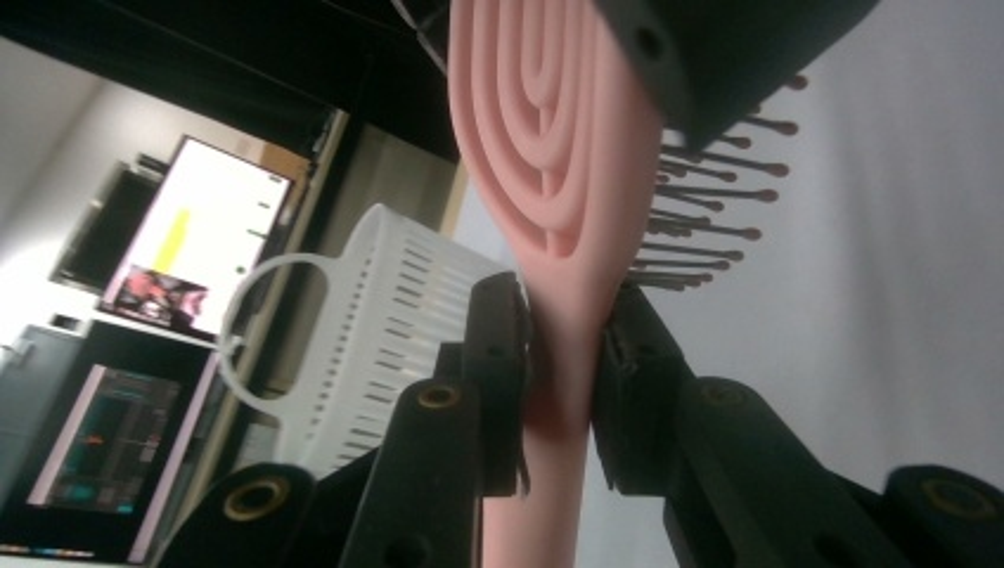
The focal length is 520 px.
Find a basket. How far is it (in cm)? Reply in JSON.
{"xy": [403, 275], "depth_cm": 22.5}
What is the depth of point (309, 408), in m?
0.270
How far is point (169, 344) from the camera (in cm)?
152.2
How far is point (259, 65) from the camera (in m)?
1.151
